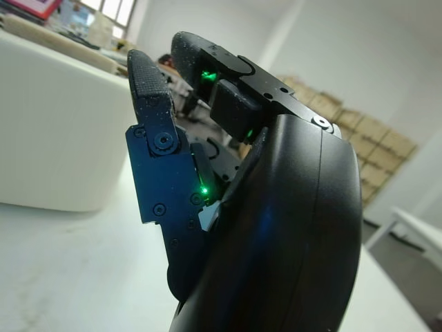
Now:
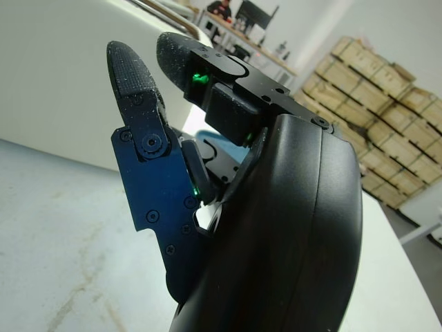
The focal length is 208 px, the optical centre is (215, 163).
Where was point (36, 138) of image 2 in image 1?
out of view
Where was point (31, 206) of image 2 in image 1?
out of view
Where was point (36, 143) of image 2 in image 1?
out of view
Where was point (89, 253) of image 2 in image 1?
[30, 297]
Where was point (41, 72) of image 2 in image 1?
out of view
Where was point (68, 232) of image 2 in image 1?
[7, 278]
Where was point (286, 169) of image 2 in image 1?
on the gripper
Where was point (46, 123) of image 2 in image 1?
out of view
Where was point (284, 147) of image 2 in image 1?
on the gripper
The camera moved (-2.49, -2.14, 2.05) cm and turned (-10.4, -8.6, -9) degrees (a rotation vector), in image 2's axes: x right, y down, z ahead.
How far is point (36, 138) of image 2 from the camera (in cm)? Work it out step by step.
Same point in image 1: out of view, so can't triangulate
Depth ≈ 19.7 cm
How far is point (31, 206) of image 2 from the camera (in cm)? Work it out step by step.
Same point in image 1: out of view, so can't triangulate
Depth ≈ 16.1 cm
